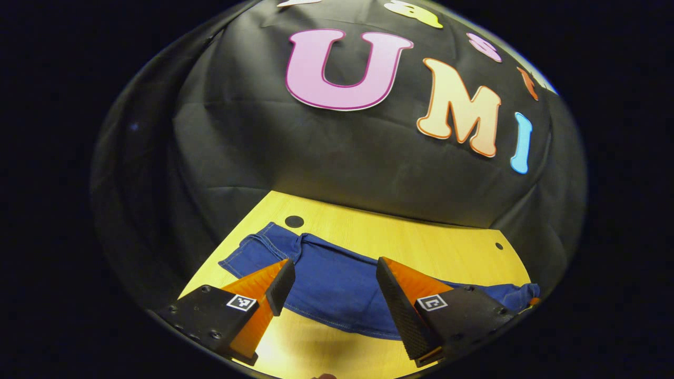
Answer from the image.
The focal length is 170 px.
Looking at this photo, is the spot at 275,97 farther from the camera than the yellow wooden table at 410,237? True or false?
False.
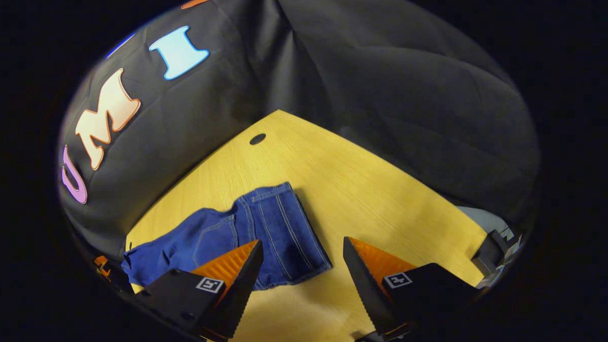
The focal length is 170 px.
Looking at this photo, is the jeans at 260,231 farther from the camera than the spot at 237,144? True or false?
False.
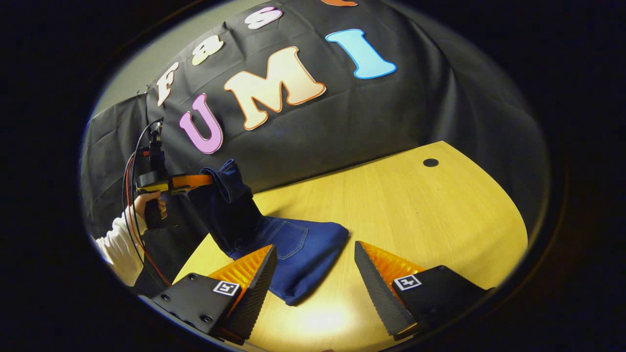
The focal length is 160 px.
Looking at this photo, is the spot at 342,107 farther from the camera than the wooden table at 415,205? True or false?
True.
